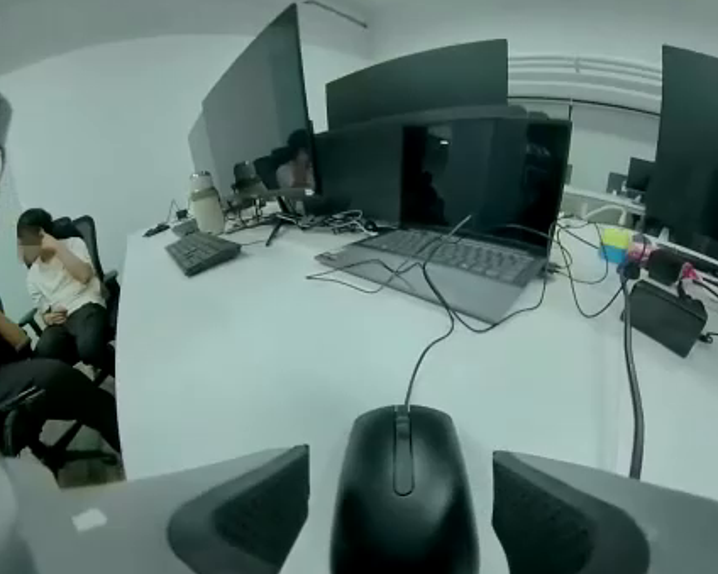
the black mouse at (402, 517) depth (from camera):
7.2 cm
the point at (430, 510) depth:
7.3 cm
farther of the point at (198, 251) and the point at (464, 131):
the point at (198, 251)
the point at (193, 332) depth from viewpoint:
28.2 cm
